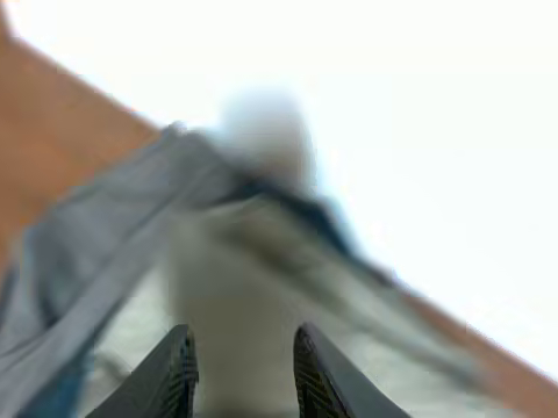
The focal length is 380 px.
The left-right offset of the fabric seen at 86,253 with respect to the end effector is twelve centimetres left.
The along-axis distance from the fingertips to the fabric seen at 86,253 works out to seventeen centimetres.
